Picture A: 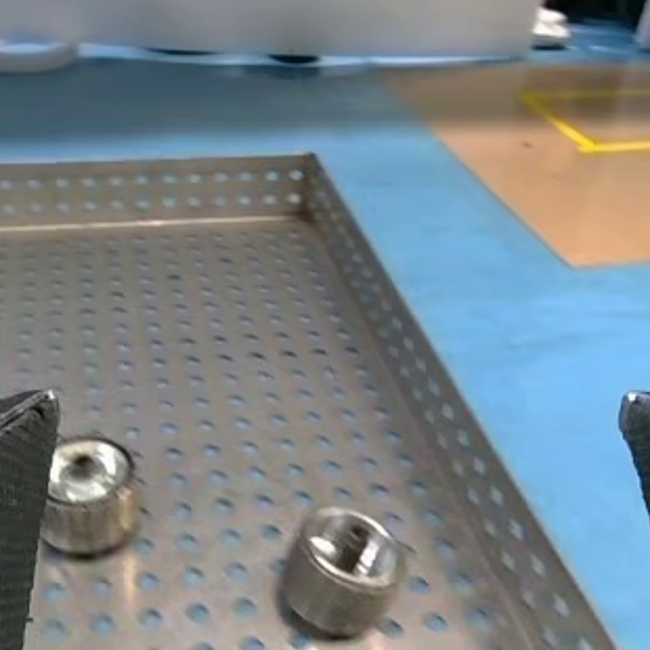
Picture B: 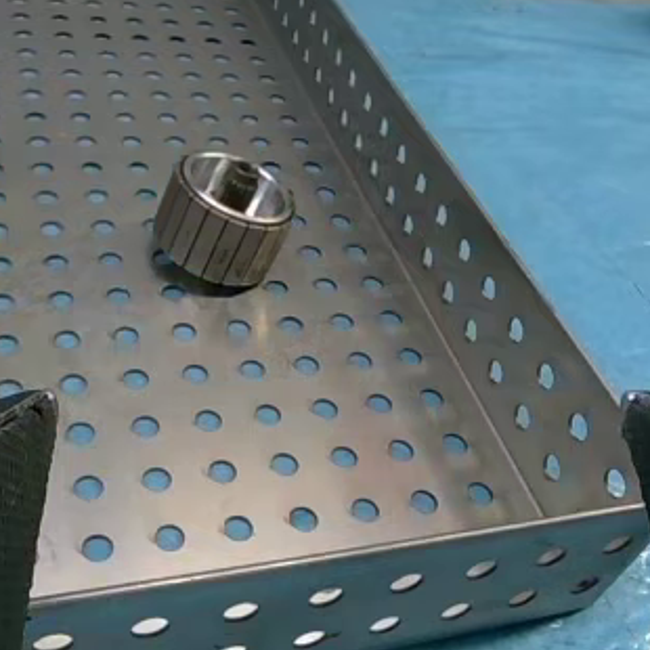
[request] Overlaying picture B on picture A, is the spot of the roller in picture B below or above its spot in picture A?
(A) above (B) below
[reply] A
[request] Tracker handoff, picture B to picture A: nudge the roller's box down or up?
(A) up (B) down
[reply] B
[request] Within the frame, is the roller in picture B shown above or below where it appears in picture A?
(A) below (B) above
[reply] B
